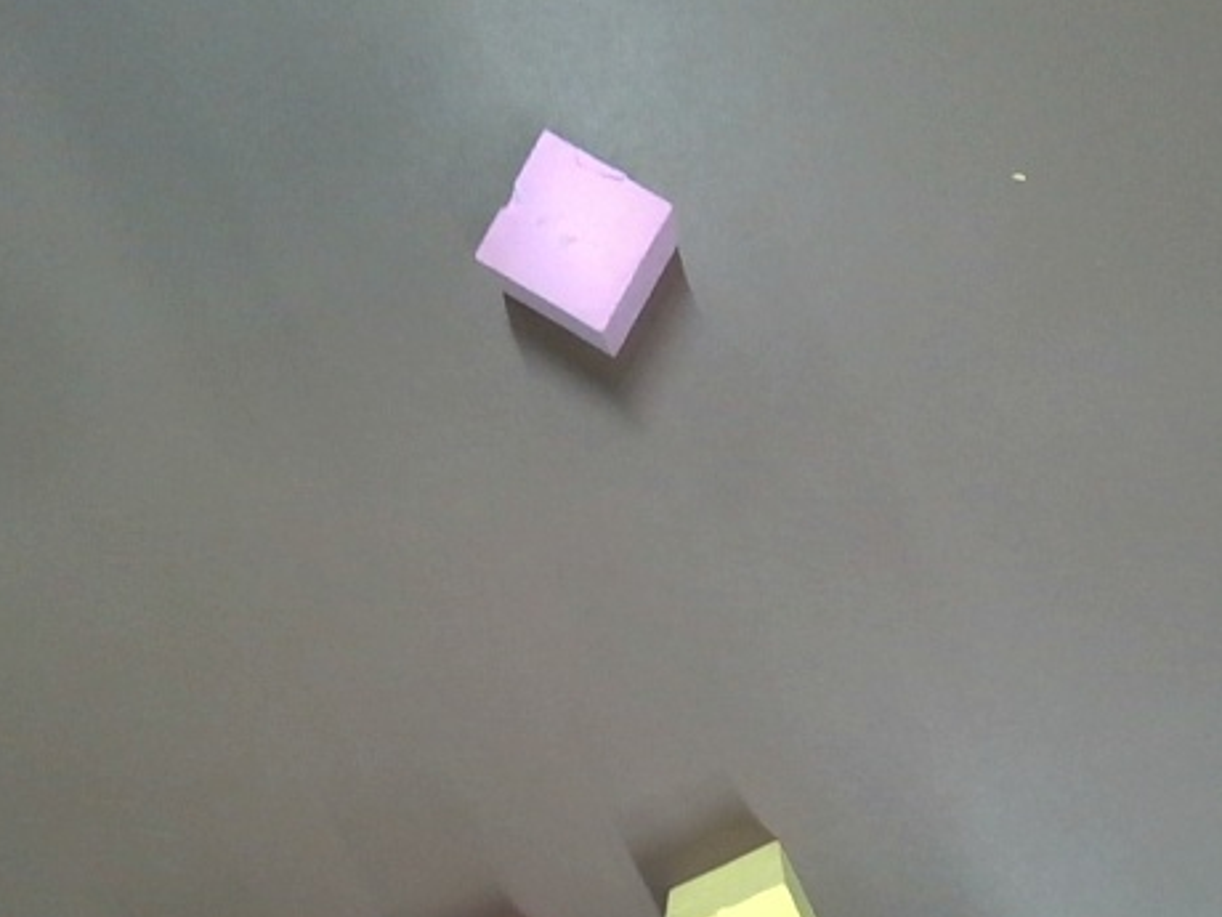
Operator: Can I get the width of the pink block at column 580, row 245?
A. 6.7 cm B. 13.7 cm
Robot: A.
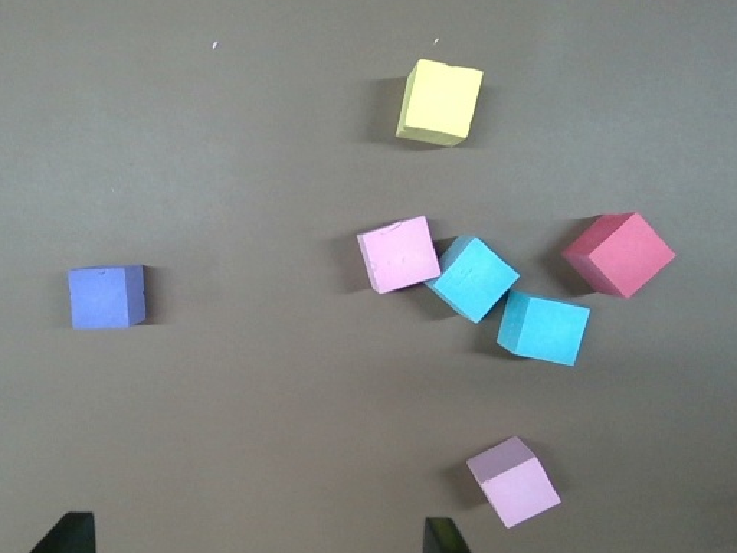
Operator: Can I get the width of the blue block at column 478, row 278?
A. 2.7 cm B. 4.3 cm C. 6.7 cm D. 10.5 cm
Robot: C.
